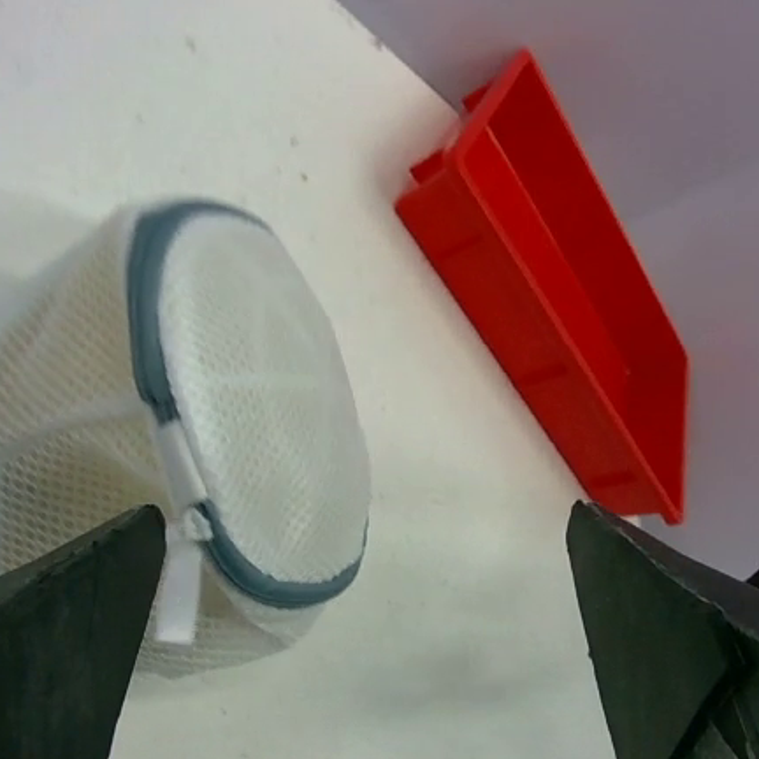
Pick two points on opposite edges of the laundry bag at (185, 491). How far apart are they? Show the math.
Actual span ≈ 15.7 cm
Endpoints: (23, 285), (300, 637)
Apparent span = √((300 - 23)² + (637 - 285)²) = 448 px
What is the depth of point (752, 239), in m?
0.855
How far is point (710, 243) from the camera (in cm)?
88.8
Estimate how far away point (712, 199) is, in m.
0.900
